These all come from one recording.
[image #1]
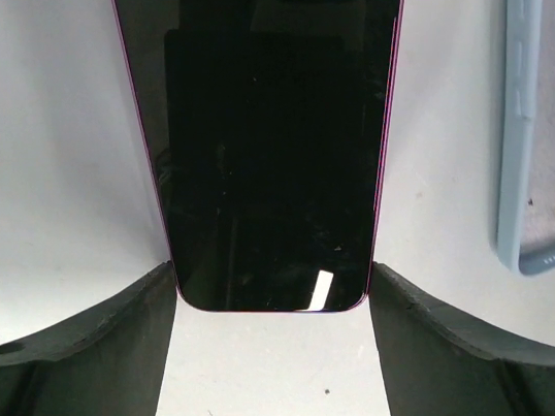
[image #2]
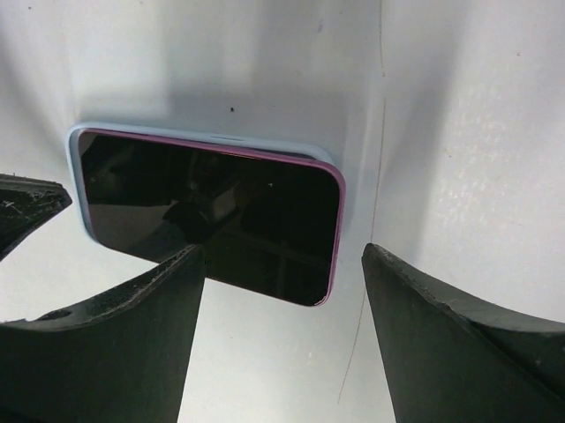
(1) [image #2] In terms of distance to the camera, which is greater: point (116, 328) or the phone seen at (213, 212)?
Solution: the phone seen at (213, 212)
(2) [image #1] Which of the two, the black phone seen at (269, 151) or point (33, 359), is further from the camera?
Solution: the black phone seen at (269, 151)
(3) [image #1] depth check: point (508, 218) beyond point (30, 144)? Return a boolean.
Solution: true
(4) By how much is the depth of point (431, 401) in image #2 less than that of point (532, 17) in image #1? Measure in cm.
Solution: 4.7 cm
